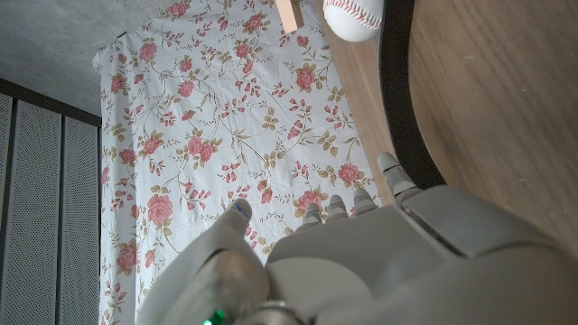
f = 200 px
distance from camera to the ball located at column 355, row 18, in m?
about 0.189 meters

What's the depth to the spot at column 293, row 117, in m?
about 0.580 meters

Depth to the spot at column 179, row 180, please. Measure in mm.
about 618 millimeters

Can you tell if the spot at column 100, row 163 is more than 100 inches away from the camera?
no

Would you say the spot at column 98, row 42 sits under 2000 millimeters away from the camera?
yes

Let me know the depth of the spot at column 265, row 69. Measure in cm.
about 64.0 centimeters

